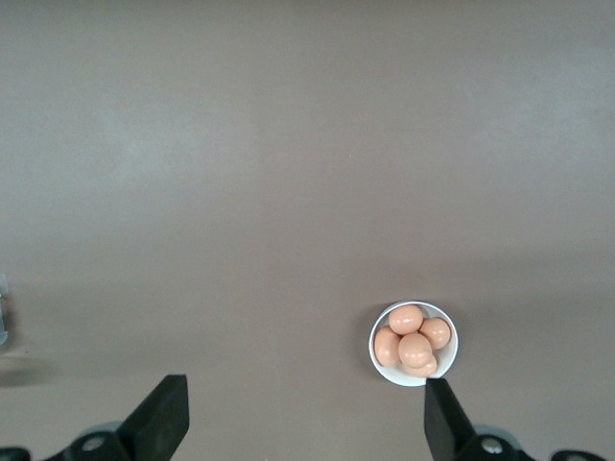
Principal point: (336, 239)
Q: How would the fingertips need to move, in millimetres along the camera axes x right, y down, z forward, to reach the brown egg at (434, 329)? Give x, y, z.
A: (140, 58, 366)
